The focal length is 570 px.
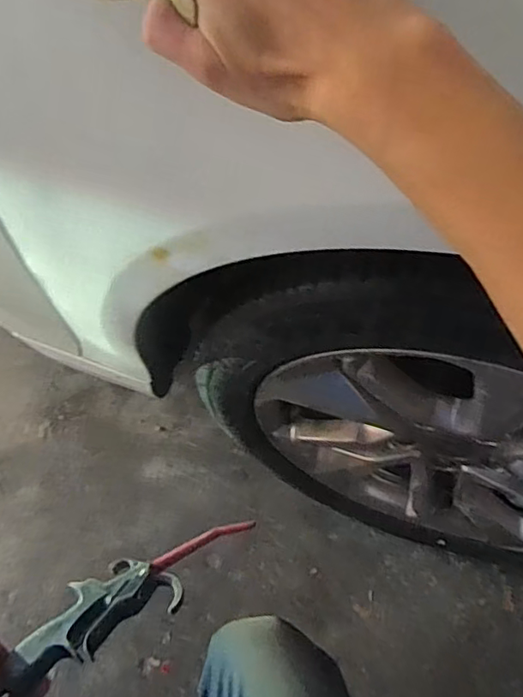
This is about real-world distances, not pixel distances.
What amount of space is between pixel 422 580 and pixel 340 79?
82.1 cm

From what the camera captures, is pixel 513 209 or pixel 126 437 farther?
pixel 126 437

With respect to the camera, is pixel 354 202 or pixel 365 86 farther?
pixel 354 202

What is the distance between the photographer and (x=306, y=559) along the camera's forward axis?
35.65 inches

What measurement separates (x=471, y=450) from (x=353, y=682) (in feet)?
1.348

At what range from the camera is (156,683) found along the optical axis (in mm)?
836

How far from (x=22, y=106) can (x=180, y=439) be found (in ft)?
2.261

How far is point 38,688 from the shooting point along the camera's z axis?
470 millimetres

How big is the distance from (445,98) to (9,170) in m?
0.359

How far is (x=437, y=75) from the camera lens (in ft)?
0.702

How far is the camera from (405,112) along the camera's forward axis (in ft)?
0.711

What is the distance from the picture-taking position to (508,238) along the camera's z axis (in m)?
0.212

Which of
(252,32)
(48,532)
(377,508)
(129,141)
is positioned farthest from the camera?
(48,532)

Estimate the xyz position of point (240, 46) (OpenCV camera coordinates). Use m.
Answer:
(-0.009, -0.129, 0.241)

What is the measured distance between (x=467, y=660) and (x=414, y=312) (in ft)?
2.092

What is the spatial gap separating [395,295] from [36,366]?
2.797 feet

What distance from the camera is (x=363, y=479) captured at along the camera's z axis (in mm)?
828

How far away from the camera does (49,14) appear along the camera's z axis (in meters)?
0.366

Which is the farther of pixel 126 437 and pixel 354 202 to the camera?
pixel 126 437

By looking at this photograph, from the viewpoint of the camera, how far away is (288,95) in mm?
250

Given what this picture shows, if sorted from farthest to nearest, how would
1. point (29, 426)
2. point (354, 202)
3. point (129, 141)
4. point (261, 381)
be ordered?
point (29, 426) → point (261, 381) → point (129, 141) → point (354, 202)

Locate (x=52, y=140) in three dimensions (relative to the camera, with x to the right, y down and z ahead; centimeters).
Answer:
(-15.7, -15.6, 42.6)

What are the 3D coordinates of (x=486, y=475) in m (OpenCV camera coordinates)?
(0.274, 0.155, 0.692)
